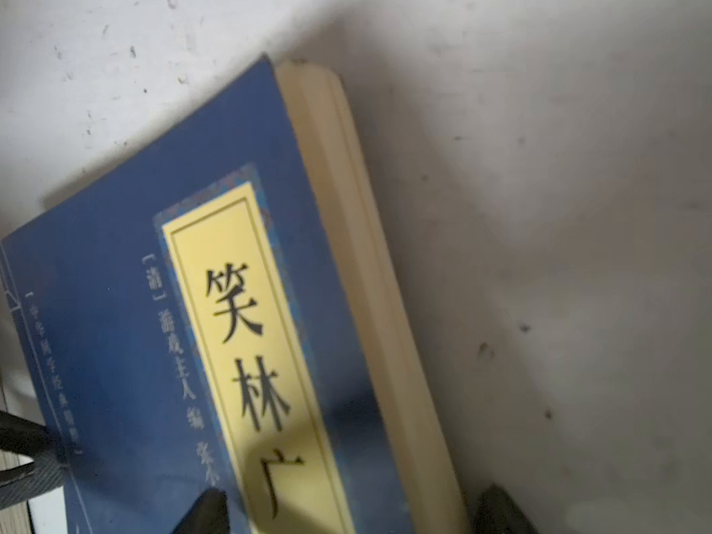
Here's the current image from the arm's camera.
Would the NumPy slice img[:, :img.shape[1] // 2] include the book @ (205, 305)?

Yes.

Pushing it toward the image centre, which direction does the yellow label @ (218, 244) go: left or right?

Right.

